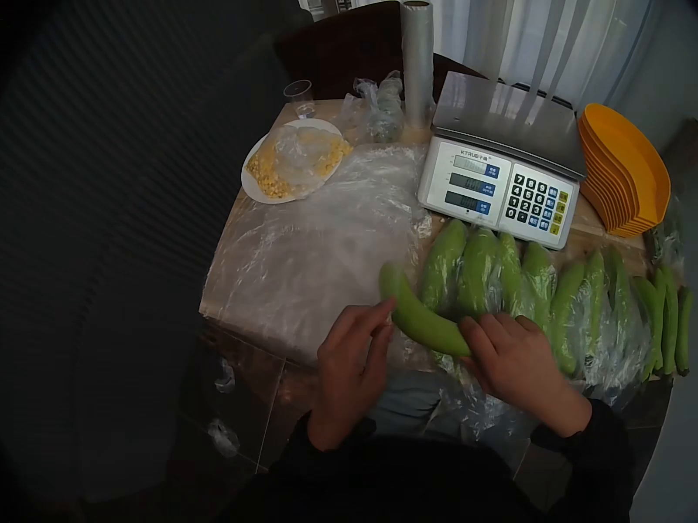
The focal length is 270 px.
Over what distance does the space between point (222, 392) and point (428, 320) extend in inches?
51.54

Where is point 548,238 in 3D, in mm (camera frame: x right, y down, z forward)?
(335, -43, 361)

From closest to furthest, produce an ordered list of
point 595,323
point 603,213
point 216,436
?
1. point 595,323
2. point 603,213
3. point 216,436

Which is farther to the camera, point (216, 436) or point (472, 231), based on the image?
point (216, 436)

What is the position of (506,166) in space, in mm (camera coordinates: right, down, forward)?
(254, -161, 367)

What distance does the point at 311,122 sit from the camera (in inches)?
22.47

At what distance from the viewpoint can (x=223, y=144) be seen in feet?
3.840

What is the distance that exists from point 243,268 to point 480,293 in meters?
0.422

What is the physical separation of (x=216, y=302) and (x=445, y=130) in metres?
0.527

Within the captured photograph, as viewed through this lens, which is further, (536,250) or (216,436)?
(216,436)

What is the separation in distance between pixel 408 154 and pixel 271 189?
0.918ft

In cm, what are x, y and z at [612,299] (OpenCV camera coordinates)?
(47.9, 6.7, 30.8)

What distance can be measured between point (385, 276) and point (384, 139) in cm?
29.6

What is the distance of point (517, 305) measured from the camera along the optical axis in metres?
0.330

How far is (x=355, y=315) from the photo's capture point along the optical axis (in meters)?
0.268

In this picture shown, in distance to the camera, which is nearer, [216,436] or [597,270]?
[597,270]

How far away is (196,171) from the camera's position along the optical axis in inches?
42.37

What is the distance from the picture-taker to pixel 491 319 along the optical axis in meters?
0.274

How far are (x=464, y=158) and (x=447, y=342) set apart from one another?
11.57 inches

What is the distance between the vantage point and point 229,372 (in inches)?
45.69

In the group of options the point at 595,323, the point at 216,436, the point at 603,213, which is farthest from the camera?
the point at 216,436

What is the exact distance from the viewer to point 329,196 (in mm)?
509

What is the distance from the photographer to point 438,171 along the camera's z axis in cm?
41.4
